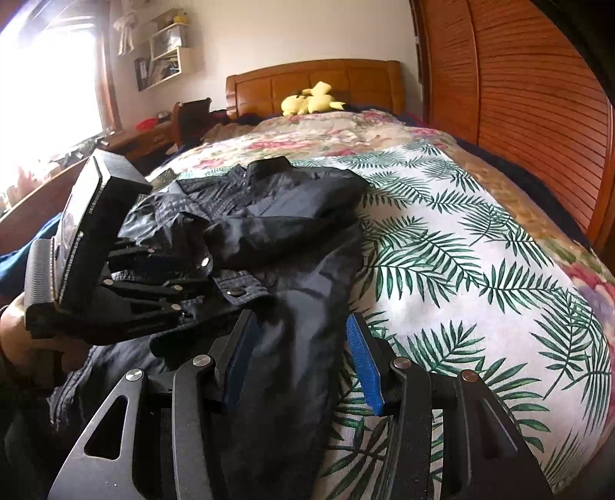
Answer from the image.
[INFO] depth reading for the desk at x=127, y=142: 119.3 centimetres.
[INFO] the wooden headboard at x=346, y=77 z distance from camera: 140.7 centimetres.
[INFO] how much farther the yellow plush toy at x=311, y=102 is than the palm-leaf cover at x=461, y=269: 120.1 centimetres.
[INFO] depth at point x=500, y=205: 26.9 centimetres.
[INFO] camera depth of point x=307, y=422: 11.3 centimetres.
